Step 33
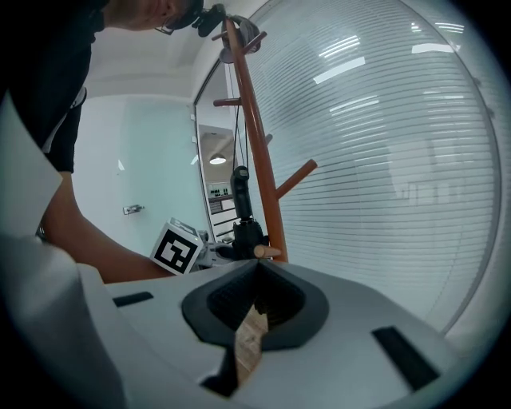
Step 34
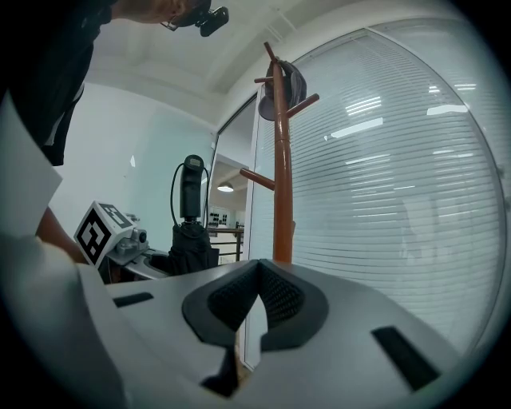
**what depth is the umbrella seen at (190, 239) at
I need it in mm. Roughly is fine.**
Estimated at 142 millimeters.

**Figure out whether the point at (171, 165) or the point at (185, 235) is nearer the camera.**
The point at (185, 235) sits closer.

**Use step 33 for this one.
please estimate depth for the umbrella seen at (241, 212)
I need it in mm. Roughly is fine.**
It's 231 millimeters away.

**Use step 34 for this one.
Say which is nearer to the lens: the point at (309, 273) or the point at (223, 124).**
Pretty sure it's the point at (309, 273).

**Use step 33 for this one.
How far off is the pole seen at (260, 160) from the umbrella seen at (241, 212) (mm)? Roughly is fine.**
Estimated: 103 millimeters.

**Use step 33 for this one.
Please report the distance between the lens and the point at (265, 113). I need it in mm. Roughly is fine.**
The depth is 511 millimeters.

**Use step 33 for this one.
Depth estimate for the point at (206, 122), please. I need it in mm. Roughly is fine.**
It's about 1507 millimeters away.

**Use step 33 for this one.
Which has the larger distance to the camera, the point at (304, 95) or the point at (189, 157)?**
The point at (189, 157) is the farther one.

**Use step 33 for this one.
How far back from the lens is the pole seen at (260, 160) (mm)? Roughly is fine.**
Roughly 216 millimeters.

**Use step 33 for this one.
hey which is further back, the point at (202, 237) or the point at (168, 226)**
The point at (202, 237) is further away.

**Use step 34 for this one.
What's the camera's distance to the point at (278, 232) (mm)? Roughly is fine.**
Maybe 182 millimeters.

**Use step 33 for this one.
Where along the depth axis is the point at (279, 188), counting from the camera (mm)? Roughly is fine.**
Maybe 211 millimeters.

